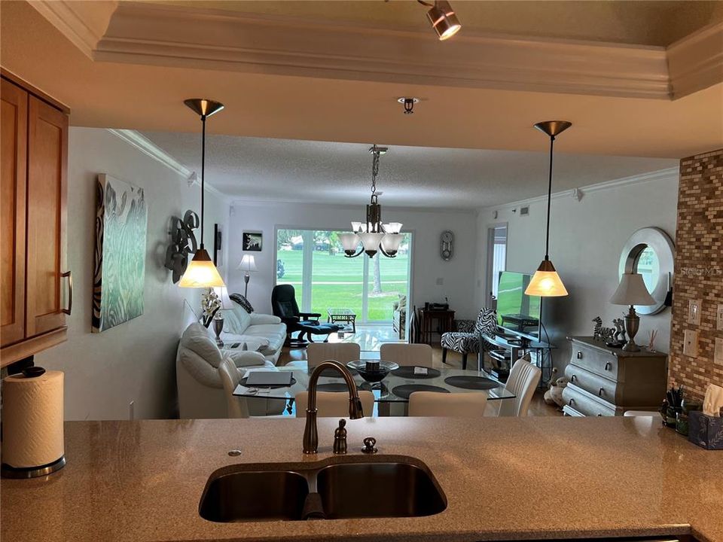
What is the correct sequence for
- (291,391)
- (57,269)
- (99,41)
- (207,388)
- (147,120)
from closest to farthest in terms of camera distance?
(99,41), (57,269), (147,120), (291,391), (207,388)

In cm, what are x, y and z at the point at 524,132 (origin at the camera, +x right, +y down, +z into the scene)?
(67, -57, 210)

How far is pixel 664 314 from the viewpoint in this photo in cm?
457

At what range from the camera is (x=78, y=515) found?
4.61ft

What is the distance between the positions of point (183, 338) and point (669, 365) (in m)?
3.88

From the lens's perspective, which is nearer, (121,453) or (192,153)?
(121,453)

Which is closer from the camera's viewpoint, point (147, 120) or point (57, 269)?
point (57, 269)

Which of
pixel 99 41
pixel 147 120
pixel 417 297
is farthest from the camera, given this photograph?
pixel 417 297

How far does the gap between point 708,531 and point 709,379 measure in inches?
44.2

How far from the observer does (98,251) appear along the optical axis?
312 centimetres

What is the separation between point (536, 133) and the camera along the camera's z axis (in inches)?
83.3

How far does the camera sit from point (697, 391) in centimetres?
240

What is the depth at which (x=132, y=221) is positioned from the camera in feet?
12.2

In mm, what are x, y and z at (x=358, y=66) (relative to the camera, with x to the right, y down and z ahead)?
(-8, -591, 1480)

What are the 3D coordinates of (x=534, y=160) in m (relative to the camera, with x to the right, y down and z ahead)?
(1.47, -0.94, 4.36)

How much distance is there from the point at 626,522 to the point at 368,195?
20.6ft

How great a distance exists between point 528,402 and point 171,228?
354 centimetres

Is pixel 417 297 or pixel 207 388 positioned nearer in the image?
pixel 207 388

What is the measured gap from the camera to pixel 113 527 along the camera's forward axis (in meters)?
1.35

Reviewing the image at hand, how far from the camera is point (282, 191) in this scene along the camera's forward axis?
734 centimetres

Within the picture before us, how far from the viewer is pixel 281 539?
137cm

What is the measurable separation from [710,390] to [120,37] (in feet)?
7.95

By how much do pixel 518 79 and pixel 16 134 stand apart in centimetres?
148
